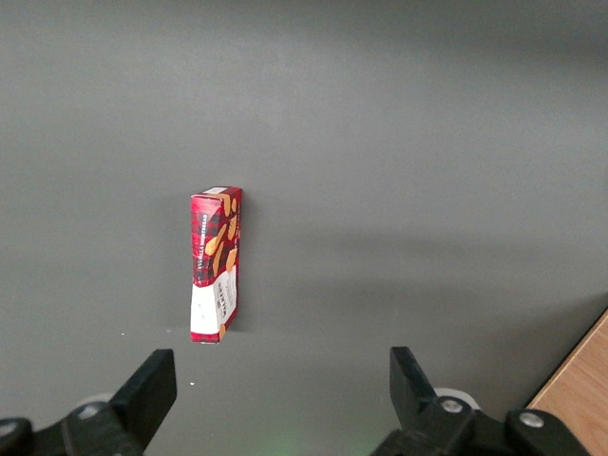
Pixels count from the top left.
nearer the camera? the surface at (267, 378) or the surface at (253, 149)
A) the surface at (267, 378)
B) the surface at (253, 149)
B)
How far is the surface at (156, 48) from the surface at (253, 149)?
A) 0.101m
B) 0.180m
B)
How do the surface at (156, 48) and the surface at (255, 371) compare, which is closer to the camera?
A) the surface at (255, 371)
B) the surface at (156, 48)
B)
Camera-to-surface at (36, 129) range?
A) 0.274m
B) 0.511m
B)
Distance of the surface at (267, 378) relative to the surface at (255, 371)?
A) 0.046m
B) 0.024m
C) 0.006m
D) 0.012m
B)
